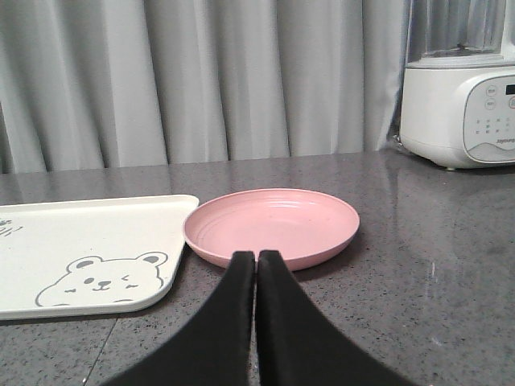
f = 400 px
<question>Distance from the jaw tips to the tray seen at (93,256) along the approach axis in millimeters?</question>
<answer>279</answer>
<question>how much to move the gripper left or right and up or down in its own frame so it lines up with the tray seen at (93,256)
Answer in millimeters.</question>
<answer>174 to the left, 163 down</answer>
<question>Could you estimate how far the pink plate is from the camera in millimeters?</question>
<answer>475</answer>
